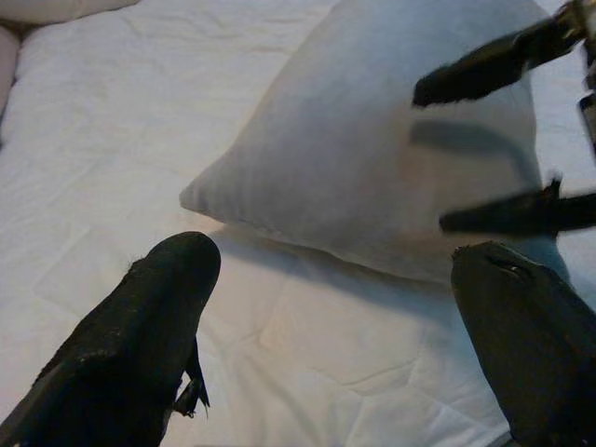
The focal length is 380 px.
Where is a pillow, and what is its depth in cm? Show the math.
Pixel: (338, 169)
Endpoints: (240, 134), (533, 142)
Size in pixels = sqrt((533 - 240)^2 + (142 - 134)^2) = 293 px
Real size: about 20.5 cm
Depth = focal length * real size / size in pixels = 380 * 20.5 / 293 = 26.6 cm
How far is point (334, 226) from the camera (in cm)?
25.2
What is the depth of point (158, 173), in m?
0.459
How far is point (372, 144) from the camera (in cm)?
24.2
